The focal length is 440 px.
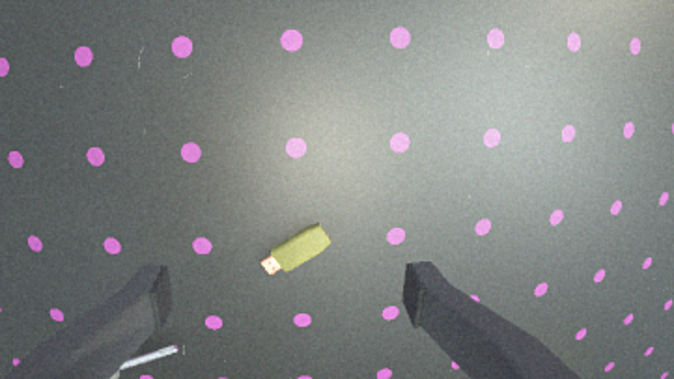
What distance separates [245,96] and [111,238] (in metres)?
0.094

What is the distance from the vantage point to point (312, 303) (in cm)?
21.3

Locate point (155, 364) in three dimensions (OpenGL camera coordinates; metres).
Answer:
(-0.097, -0.100, -0.219)

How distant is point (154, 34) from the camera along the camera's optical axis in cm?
16.0

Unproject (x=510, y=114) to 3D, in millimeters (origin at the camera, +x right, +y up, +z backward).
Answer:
(81, 33, -192)

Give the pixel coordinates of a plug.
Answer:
(297,249)

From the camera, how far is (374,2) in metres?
0.167

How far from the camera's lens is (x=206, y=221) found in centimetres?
19.1

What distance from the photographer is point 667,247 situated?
24.1cm

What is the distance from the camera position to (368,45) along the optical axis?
0.567ft

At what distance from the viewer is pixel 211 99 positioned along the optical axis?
0.566ft

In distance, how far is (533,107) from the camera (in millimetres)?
192
